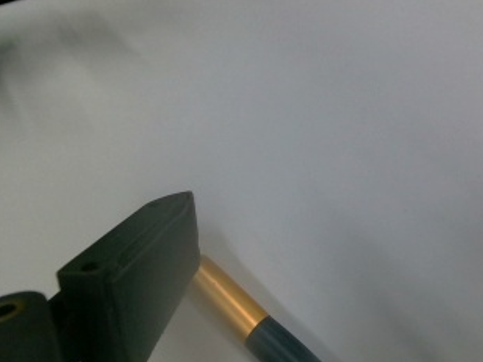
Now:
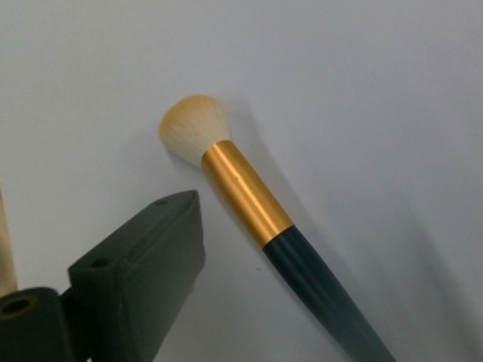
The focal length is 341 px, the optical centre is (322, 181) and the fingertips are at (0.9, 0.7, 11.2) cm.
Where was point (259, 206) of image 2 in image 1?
[236, 303]
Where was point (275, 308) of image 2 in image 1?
out of view
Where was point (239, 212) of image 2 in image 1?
[218, 314]
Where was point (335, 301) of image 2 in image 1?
out of view
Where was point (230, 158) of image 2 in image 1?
[206, 267]
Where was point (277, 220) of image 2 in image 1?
[253, 313]
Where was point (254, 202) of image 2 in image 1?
[230, 301]
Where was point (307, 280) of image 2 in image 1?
out of view
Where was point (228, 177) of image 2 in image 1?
[206, 283]
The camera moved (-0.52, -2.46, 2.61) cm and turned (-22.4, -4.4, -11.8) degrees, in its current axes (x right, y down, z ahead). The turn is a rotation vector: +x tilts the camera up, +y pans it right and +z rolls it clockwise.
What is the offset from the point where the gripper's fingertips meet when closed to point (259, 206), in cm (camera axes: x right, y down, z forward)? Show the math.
Same point in image 1: (236, 303)
Lens distortion: small
With the camera's turn undone = (236, 303) rotated by (22.4, 4.4, 11.8) degrees = (259, 149)
Parallax in y = 149 − 206 = -57 px
Pixels from centre = 149 − 181 = -32 px
Depth = (focal length × move down − pixels from centre × move ahead) ÷ parallax = (341 × (-2.46) − (-32) × 2.61) ÷ (-57) = (-838.86 − (-83.52)) ÷ (-57) = -755.34 ÷ (-57) = 13.3 cm
Right of the camera = (x − centre x) × depth ÷ focal length = (259 − 322) × 13.3 ÷ 341 = -2.5 cm
Down from the camera = (y − centre y) × depth ÷ focal length = (206 − 181) × 13.3 ÷ 341 = 1.0 cm
Offset = (right, down, depth) − fingertips = (-2.5, 1.0, 13.3) − (0.9, 0.7, 11.2) = (-3.4, 0.3, 2.1) cm
Between the fingers? no
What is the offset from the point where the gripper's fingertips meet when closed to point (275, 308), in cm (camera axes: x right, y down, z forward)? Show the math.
Same point in image 1: out of view, so can't triangulate
Depth by eye ≈ 14.2 cm
Right of the camera = (x − centre x) × depth ÷ focal length = (275 − 322) × 14.2 ÷ 341 = -2.0 cm
Down from the camera = (y − centre y) × depth ÷ focal length = (308 − 181) × 14.2 ÷ 341 = 5.3 cm
Offset = (right, down, depth) − fingertips = (-2.0, 5.3, 14.2) − (0.9, 0.7, 11.2) = (-2.9, 4.6, 3.0) cm
Between the fingers? no
